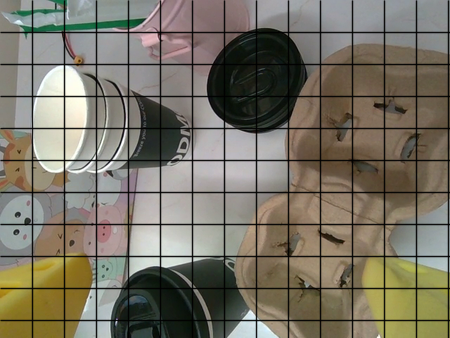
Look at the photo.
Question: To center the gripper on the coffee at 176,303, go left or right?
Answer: My answer: left.

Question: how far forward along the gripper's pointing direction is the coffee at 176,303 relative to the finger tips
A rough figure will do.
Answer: 57 mm from the fingertips.

